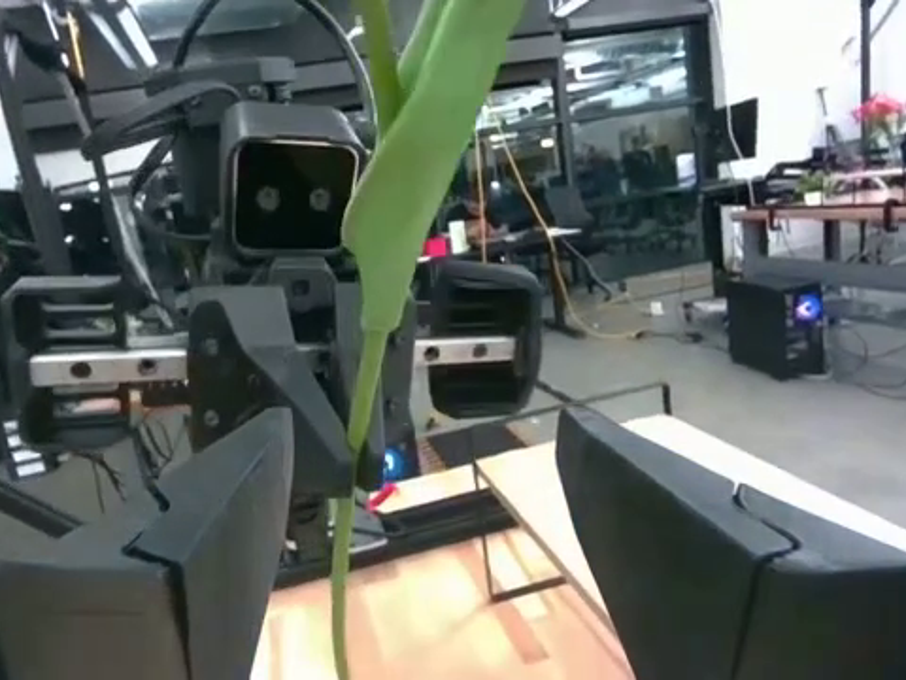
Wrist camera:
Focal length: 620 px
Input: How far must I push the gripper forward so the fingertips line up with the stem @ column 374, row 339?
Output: 2.4 cm
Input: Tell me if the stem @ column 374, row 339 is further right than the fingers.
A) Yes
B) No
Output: B
